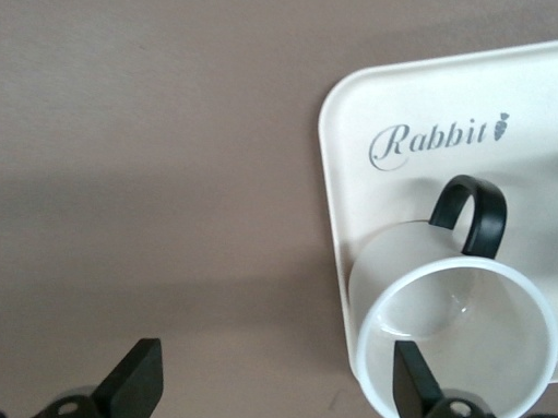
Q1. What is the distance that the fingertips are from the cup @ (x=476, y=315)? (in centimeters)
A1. About 16.5 centimeters.

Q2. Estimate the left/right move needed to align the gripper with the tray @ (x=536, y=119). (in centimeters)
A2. About 15.3 centimeters right.

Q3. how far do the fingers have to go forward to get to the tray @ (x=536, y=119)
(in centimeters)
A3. 10.4 centimeters along the approach axis.

